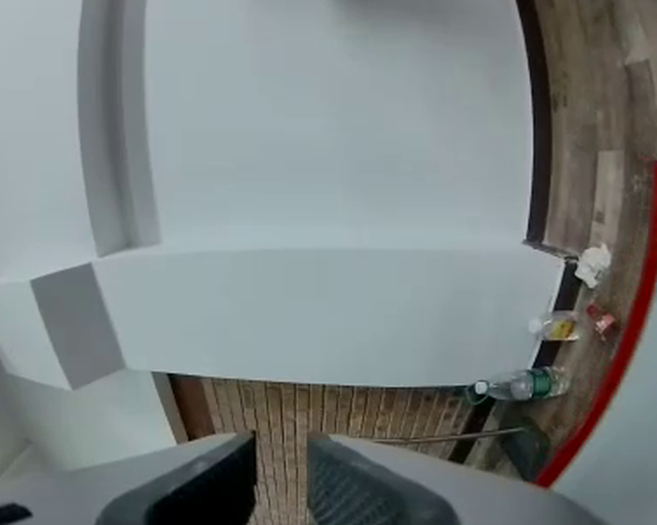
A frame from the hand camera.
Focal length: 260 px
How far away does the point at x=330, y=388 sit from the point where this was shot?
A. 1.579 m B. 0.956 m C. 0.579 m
B
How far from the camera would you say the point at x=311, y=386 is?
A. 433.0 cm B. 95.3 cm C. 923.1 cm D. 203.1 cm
B
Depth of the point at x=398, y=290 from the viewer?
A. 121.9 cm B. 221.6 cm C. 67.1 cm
C
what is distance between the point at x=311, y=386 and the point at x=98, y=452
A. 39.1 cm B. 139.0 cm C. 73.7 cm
B
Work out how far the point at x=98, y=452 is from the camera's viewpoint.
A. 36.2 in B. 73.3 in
A
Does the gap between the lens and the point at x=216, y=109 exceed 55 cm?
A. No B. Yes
B
